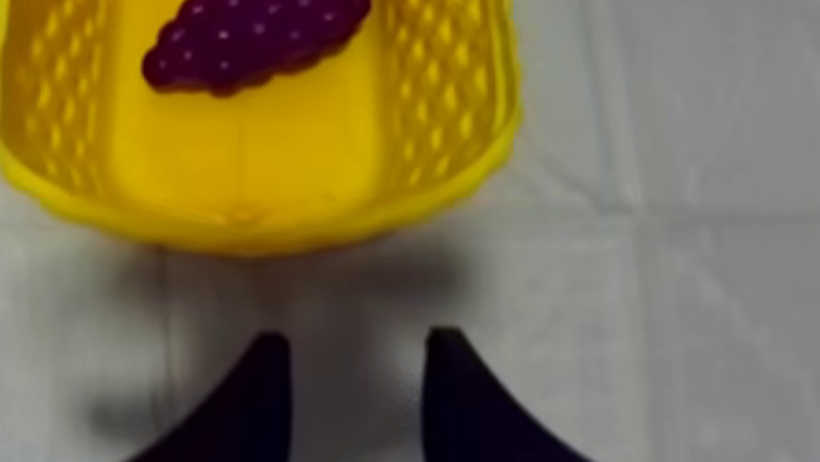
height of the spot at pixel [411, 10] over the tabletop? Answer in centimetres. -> Measured up from the tabletop, the spot at pixel [411, 10] is at 3 cm.
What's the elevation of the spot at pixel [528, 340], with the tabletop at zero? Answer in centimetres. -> The spot at pixel [528, 340] is 0 cm above the tabletop.
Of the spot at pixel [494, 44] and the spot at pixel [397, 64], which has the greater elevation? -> Of the spot at pixel [494, 44] and the spot at pixel [397, 64], the spot at pixel [494, 44] is higher.
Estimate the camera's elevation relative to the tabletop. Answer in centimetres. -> The lens's height over the tabletop is 31 cm.
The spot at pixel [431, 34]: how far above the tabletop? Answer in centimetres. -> Measured up from the tabletop, the spot at pixel [431, 34] is at 4 cm.
